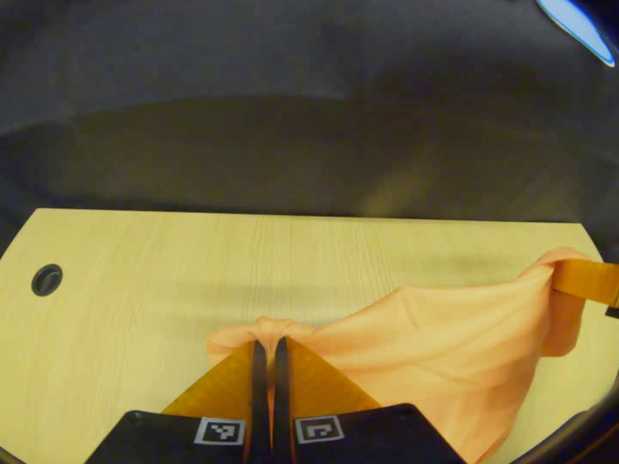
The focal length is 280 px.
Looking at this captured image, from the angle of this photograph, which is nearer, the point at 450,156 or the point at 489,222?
the point at 450,156

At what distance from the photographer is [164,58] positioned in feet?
0.580

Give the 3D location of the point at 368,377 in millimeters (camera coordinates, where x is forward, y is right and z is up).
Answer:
(191, 52, -133)

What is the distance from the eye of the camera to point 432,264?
31.0 cm

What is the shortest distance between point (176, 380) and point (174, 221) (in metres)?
0.227

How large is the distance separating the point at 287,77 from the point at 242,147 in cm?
9.9

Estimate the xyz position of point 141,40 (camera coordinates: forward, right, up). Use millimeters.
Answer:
(154, -143, 198)

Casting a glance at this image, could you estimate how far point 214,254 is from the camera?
299mm

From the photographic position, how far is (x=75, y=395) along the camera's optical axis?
0.147 meters

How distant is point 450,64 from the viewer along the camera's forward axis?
173 mm

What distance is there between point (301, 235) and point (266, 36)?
24.7 cm

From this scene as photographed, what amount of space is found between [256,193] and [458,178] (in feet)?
0.815

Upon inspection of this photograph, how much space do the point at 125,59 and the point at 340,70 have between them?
0.669 ft

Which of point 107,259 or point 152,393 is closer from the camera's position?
point 152,393

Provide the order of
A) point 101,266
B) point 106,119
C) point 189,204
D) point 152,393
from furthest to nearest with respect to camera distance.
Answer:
1. point 189,204
2. point 101,266
3. point 106,119
4. point 152,393

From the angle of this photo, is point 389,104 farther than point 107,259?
No

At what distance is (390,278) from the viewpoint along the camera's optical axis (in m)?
0.294

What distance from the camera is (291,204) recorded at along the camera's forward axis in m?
0.341

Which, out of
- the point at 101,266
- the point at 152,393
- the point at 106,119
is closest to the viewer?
the point at 152,393

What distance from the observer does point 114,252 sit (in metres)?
0.282

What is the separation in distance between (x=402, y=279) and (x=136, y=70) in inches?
14.69

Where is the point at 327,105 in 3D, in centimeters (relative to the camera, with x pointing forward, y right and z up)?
(23.1, 2.0, 13.3)

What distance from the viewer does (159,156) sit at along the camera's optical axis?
270 millimetres
